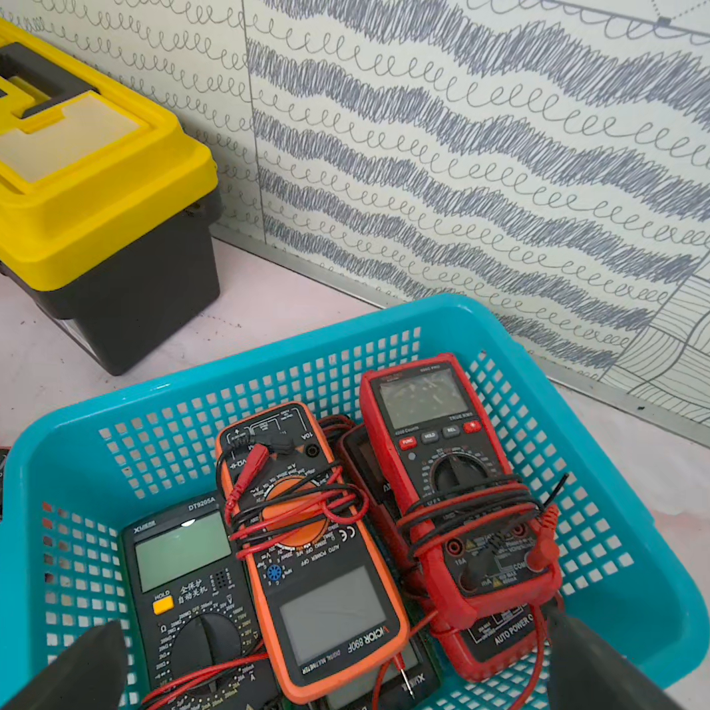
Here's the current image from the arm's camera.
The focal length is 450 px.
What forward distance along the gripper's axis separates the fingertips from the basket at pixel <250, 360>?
23.4 centimetres.
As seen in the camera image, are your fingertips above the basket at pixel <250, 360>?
No.
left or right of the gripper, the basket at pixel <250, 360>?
Left.
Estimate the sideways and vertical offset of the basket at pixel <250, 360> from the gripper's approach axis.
5.8 centimetres left, 3.8 centimetres down.
